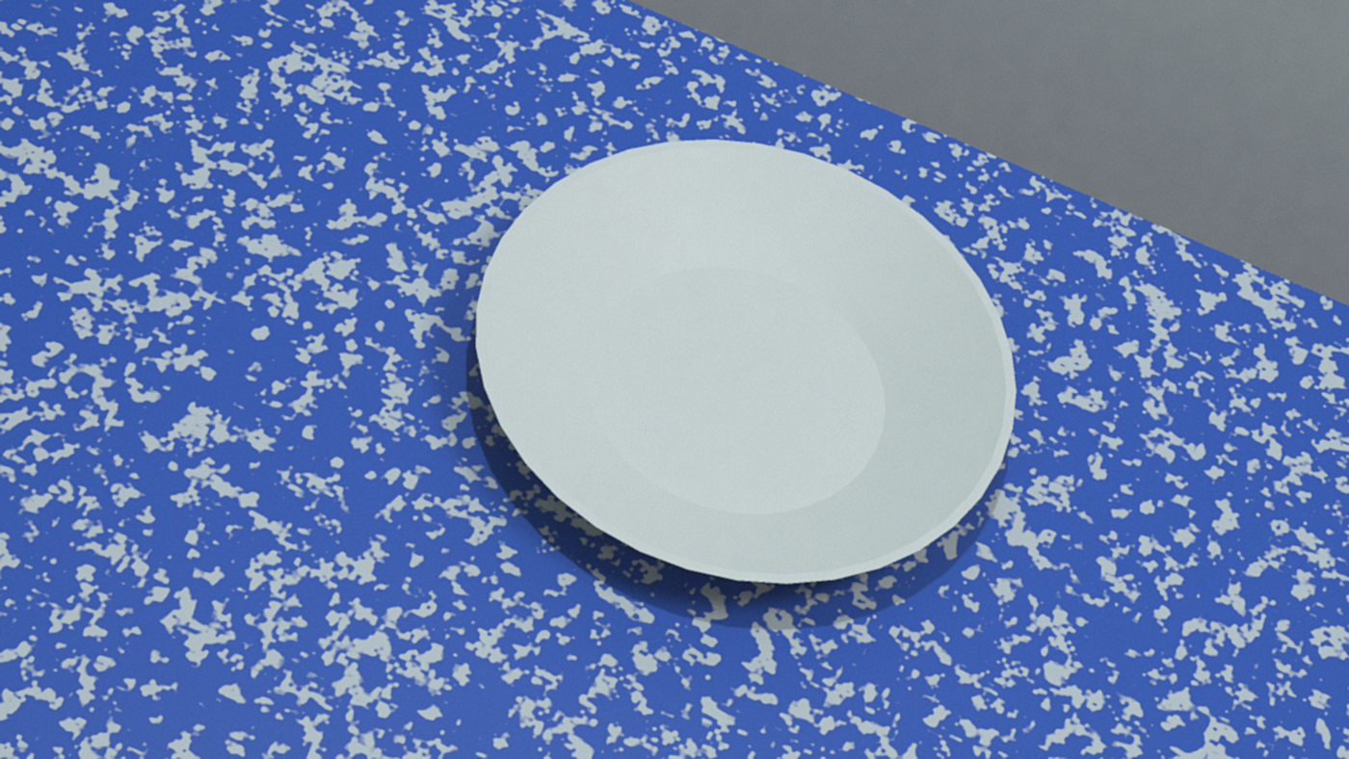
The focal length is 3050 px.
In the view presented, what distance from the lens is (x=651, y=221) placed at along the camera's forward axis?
93.2cm

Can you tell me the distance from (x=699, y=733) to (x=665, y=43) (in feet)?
0.84

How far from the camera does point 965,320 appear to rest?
92.1 centimetres

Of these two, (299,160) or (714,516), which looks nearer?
(714,516)

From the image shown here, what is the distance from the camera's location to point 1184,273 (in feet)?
3.19

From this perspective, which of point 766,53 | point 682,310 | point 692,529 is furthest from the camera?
point 766,53

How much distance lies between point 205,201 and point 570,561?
0.535 ft

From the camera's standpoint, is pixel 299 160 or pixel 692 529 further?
pixel 299 160

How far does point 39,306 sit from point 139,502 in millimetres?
74

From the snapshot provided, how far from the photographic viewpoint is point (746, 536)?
0.87m

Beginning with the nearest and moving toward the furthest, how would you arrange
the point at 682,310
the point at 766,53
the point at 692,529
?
the point at 692,529 < the point at 682,310 < the point at 766,53

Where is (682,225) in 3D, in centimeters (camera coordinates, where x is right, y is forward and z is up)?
(0.3, 93.5, 4.7)

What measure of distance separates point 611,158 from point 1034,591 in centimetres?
18.4

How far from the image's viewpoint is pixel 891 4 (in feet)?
3.77

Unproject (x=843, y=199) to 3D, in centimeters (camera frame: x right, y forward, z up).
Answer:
(5.2, 94.1, 5.6)

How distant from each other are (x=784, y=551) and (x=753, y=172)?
13.7 centimetres

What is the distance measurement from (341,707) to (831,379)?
0.19 m

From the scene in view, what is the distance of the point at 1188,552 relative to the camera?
908 millimetres

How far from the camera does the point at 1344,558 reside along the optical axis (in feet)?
3.01

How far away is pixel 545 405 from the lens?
2.897ft

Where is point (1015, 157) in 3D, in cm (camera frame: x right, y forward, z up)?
(13.2, 118.3, 8.6)

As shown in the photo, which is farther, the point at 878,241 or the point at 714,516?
the point at 878,241

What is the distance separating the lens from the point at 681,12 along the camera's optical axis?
119.5cm
